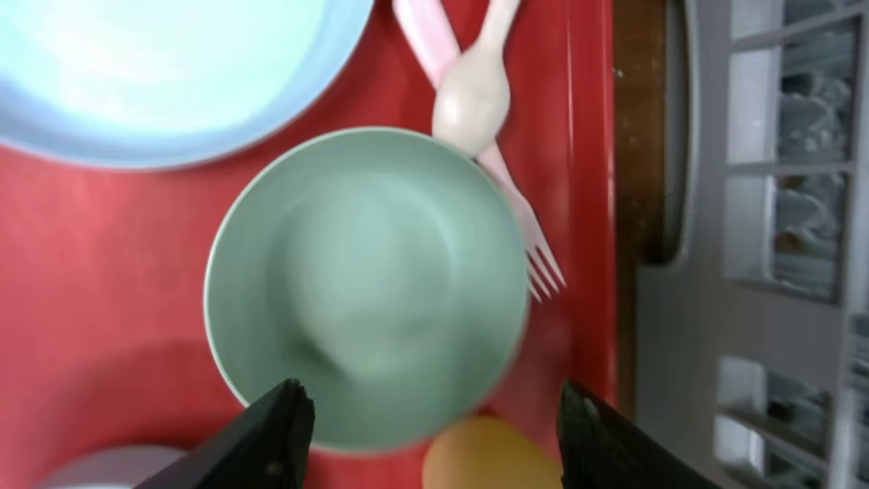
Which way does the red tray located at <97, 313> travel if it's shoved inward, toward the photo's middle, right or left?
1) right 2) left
1)

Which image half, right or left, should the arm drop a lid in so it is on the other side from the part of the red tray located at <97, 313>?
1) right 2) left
1)

